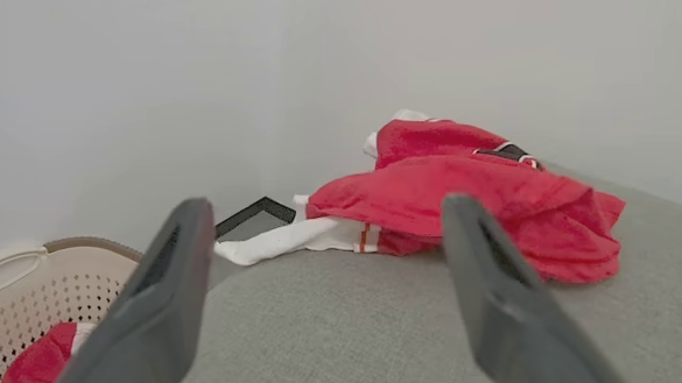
[request] how far apart point (x=106, y=164) and point (x=385, y=147)
A: 28 centimetres
B: 40 centimetres
C: 57 centimetres
[reply] B: 40 centimetres
[request] How much distance lies between point (x=310, y=37) and point (x=288, y=344), point to point?
A: 67 centimetres
B: 37 centimetres
C: 120 centimetres
D: 21 centimetres
[reply] A: 67 centimetres
[request] I'd like the distance from the camera to point (x=316, y=252).
A: 43 centimetres
B: 197 centimetres
C: 20 centimetres
D: 92 centimetres
[reply] A: 43 centimetres
[request] Compute the depth difference, point (x=385, y=147) minus point (x=288, y=344).
A: 27 centimetres
B: 18 centimetres
C: 38 centimetres
[reply] B: 18 centimetres
[request] Report the point-to-point distance between point (x=12, y=6) and point (x=316, y=252).
A: 86 centimetres
B: 41 centimetres
[reply] B: 41 centimetres
[request] Depth ordering question: point (x=106, y=164) in front of point (x=310, y=37) relative to the camera?
A: Yes
B: No
[reply] A: Yes
[request] Which is closest to the camera between point (x=12, y=6) and point (x=83, y=371)?
A: point (x=12, y=6)
B: point (x=83, y=371)
[reply] B: point (x=83, y=371)
